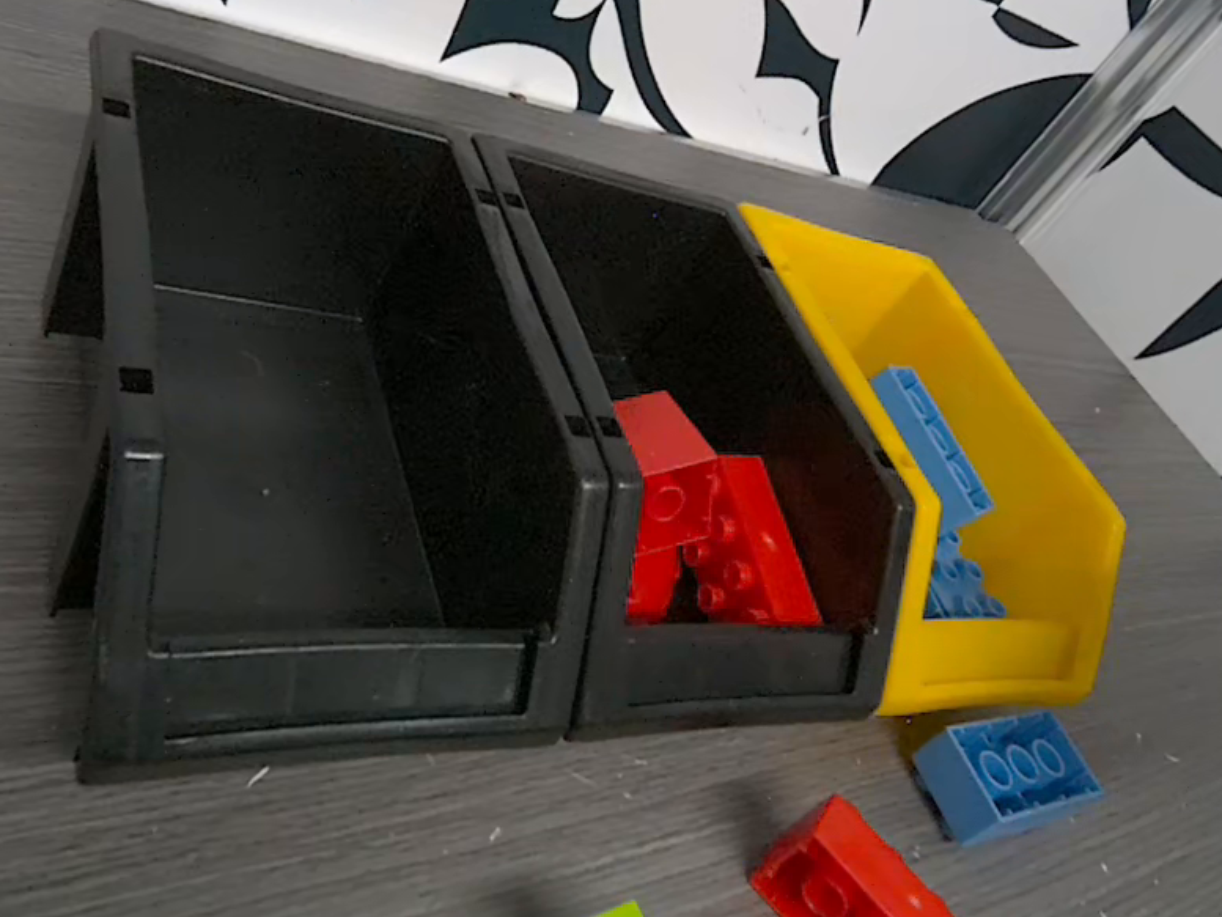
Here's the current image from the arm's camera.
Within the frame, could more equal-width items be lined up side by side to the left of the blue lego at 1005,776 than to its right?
yes
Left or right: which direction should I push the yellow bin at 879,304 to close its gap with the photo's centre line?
left
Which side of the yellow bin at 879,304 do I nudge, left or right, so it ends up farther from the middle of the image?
left
